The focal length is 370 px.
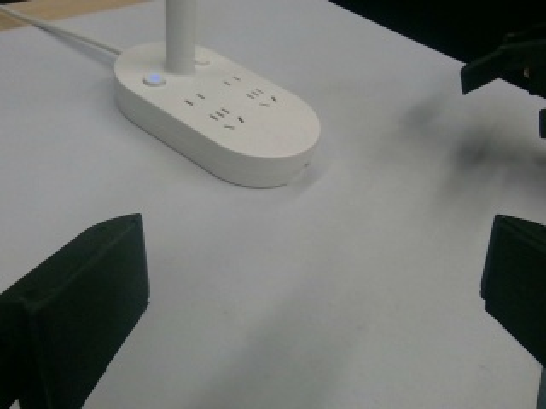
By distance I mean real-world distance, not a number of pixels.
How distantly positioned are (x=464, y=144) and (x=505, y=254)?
335mm

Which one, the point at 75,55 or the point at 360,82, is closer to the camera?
the point at 75,55

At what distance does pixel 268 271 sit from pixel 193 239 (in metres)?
0.05

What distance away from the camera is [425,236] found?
0.27 meters

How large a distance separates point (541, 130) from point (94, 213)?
0.973 ft

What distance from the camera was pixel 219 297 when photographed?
0.688 ft

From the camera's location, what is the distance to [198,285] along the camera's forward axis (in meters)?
0.21

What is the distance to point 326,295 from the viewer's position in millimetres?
224

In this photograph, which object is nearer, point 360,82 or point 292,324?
point 292,324

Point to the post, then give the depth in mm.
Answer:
(183, 34), 274 mm

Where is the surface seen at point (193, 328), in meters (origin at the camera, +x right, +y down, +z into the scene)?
(-0.042, 0.065, 0.195)

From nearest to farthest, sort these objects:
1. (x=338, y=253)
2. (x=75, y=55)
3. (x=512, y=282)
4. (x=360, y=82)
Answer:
1. (x=512, y=282)
2. (x=338, y=253)
3. (x=75, y=55)
4. (x=360, y=82)

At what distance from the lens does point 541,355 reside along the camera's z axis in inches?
2.91

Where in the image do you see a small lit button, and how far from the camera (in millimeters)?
[151,80], 280 millimeters

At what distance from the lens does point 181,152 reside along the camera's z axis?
276mm

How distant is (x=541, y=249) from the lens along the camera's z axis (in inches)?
2.89

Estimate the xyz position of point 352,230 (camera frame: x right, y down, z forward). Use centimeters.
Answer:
(5.7, 1.9, 26.4)

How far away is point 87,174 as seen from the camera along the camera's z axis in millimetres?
250

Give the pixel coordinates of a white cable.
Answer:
[70, 33]

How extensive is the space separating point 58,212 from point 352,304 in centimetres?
18.7
